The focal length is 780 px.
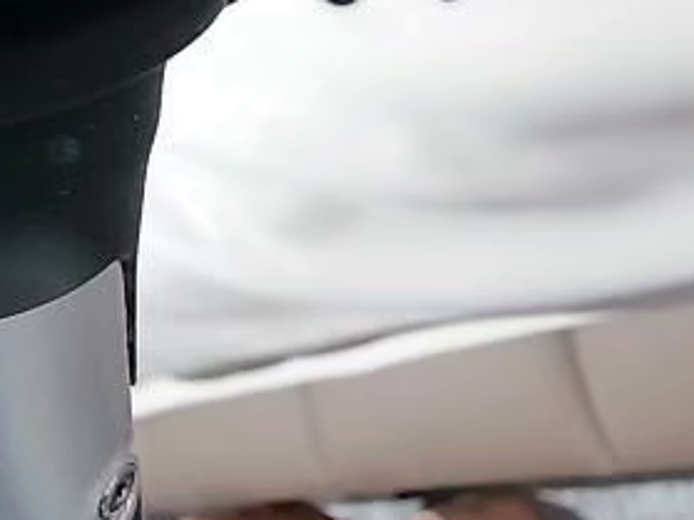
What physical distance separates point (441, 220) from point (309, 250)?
78mm

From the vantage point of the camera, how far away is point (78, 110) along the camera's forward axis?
60 mm

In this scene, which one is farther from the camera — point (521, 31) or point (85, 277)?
point (521, 31)

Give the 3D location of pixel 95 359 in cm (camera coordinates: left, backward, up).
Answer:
(2.5, -7.9, -1.0)

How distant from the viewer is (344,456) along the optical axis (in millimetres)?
602

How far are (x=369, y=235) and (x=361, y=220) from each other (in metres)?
0.01

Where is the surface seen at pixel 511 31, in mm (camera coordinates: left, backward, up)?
(-63, -290, 87)

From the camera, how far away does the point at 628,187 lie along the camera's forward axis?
33.2 cm

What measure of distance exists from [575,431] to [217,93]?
28.2 cm

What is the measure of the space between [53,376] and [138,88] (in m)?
0.03

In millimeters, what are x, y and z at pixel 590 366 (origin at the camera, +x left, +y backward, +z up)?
(-138, -452, -58)

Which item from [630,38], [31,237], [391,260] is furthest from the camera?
[391,260]

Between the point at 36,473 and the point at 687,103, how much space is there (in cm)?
26.2

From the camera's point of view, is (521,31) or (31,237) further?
(521,31)

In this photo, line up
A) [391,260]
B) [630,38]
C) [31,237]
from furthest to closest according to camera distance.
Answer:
[391,260] → [630,38] → [31,237]

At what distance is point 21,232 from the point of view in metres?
0.06

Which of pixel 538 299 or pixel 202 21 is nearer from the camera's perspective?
pixel 202 21

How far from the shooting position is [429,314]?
456 millimetres

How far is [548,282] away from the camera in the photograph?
39.5 centimetres

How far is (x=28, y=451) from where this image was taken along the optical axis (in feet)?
0.26

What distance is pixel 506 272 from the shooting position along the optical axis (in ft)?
1.30

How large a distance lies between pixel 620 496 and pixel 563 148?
46.2 centimetres

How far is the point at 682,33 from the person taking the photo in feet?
0.86
